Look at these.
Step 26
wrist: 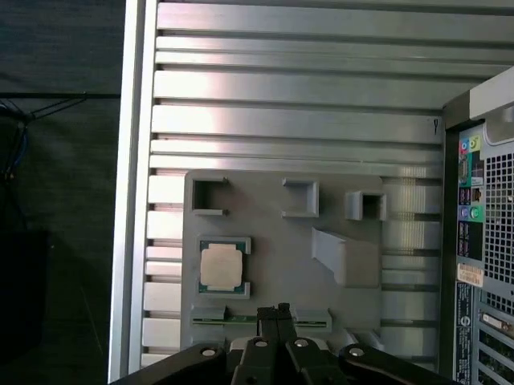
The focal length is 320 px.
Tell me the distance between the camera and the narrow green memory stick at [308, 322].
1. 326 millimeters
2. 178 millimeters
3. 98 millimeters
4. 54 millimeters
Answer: 1.
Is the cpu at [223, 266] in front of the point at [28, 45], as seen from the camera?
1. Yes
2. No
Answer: 1.
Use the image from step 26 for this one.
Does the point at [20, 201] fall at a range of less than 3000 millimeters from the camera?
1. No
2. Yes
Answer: 2.
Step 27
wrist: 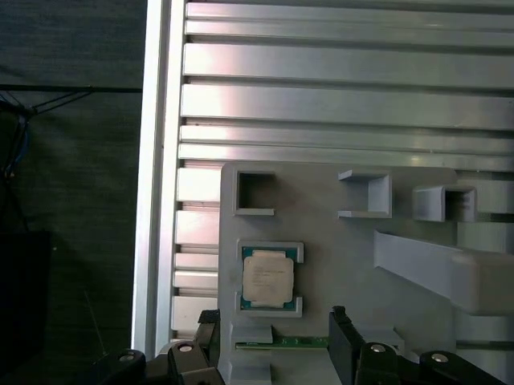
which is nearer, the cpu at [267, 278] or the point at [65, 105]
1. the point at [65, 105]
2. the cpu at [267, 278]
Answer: 2.
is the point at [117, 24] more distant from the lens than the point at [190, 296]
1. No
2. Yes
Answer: 2.
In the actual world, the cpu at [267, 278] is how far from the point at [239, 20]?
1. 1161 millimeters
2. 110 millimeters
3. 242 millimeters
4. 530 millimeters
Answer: 3.
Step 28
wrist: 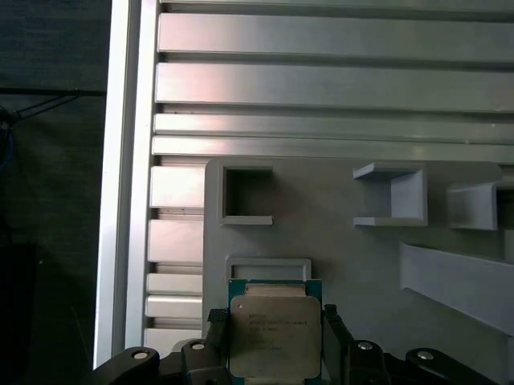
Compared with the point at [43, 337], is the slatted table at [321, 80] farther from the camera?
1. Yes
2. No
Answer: 2.
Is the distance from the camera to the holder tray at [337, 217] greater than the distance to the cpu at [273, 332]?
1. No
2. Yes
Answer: 2.
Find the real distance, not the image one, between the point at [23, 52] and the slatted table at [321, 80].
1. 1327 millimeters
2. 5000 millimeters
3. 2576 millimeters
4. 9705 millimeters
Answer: 1.
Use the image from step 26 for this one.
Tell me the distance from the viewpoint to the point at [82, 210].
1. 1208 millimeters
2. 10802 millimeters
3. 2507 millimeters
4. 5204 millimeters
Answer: 1.
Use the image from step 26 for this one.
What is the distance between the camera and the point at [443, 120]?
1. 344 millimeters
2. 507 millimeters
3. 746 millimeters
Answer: 1.
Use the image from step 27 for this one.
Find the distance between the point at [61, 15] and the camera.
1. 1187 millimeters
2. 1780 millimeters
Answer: 1.
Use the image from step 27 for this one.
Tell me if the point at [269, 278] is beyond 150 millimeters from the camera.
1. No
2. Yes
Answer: 2.
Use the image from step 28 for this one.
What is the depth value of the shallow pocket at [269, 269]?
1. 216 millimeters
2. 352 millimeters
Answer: 1.
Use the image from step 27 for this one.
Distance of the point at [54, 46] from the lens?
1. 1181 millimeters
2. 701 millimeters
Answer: 1.
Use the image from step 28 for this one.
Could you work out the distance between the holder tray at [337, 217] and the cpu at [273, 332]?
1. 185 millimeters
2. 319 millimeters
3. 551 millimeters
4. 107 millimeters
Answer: 4.
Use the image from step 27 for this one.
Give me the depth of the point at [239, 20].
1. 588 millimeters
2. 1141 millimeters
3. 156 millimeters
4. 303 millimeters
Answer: 4.
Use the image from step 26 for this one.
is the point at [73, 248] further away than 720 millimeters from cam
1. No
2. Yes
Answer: 2.
